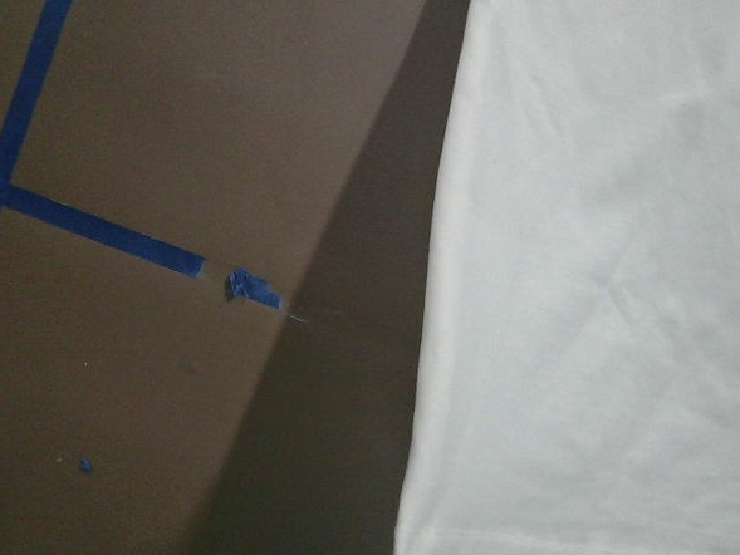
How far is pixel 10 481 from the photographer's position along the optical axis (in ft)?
0.786

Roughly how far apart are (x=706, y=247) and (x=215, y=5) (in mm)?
235

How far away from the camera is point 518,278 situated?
0.825 ft

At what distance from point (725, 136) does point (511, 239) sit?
106mm

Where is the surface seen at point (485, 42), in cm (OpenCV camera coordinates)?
(4.8, -9.9, 24.8)

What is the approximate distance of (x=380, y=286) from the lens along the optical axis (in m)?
0.249

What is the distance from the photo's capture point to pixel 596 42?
0.253m

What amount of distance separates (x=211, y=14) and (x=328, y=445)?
0.186 m

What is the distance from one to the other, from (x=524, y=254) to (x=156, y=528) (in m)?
0.196

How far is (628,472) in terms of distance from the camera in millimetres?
255

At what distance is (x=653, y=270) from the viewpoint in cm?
25.9

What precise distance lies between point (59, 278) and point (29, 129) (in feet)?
0.203

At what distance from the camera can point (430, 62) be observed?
0.811ft

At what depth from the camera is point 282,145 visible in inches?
9.62

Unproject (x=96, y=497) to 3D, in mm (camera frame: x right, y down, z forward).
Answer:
(-116, 93, 242)

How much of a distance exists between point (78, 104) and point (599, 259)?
9.00 inches

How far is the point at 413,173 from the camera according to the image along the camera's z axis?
24.8cm

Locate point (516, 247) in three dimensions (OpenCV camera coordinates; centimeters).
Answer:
(6.3, -1.3, 25.2)
